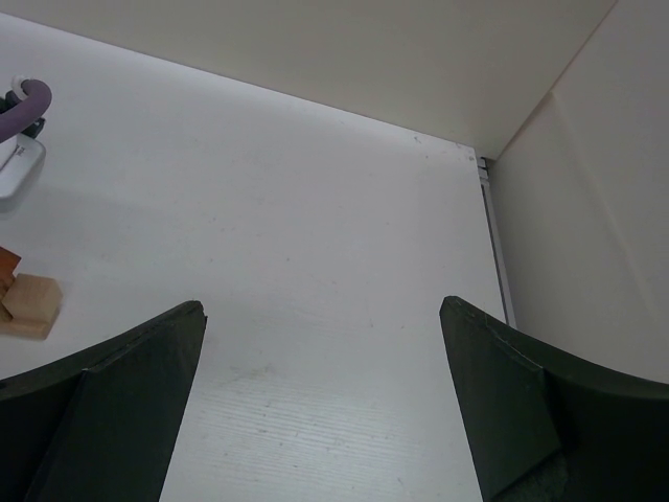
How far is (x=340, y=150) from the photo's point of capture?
2.039 feet

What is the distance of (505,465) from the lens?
9.4 centimetres

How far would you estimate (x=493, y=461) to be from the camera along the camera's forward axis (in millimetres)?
102

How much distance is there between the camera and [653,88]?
0.432m

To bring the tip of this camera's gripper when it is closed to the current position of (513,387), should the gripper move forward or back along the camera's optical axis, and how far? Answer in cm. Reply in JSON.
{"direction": "back", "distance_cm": 6.0}

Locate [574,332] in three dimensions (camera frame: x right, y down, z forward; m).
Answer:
(0.272, 0.089, 0.468)

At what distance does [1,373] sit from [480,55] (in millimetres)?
666

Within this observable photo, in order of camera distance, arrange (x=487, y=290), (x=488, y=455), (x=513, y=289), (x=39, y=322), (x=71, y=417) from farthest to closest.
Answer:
1. (x=513, y=289)
2. (x=487, y=290)
3. (x=39, y=322)
4. (x=488, y=455)
5. (x=71, y=417)

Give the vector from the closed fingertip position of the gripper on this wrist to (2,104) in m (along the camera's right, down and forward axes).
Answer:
(-0.158, -0.092, 0.050)

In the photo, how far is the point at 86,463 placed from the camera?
3.14 inches

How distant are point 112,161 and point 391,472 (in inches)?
18.38

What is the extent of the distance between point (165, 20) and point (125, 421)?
64.5 cm

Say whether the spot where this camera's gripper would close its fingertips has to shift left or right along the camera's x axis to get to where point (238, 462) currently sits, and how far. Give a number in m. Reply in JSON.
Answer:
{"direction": "left", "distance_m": 0.079}

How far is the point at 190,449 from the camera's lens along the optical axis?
35.1cm

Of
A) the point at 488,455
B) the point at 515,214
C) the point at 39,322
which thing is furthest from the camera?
the point at 515,214

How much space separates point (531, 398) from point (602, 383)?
0.046 feet

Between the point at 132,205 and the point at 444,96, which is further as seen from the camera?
the point at 444,96

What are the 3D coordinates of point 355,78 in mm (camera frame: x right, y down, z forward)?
(30, -268, 631)

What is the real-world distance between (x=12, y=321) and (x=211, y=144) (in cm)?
31.1

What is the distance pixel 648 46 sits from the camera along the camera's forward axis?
0.451 metres

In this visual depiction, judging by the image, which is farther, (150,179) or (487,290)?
(487,290)

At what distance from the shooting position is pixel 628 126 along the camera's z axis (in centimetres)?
45.6

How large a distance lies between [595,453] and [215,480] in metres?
0.352

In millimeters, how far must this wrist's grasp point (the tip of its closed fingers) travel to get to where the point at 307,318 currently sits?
307

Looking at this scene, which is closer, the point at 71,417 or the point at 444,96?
the point at 71,417

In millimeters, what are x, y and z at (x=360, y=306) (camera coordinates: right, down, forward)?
(27, 61, 476)

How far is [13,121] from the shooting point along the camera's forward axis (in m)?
0.191
